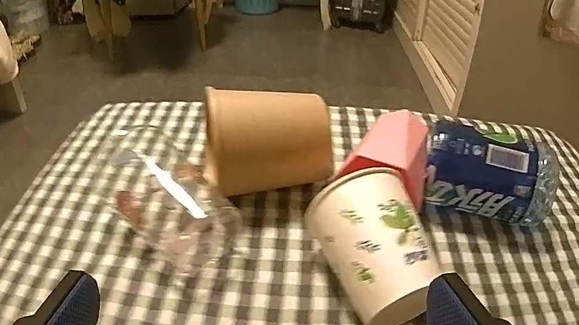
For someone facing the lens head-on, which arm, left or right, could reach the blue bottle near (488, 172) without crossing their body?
left
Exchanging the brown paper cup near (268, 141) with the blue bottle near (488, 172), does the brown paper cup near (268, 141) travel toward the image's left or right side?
right
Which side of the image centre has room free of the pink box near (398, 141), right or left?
left
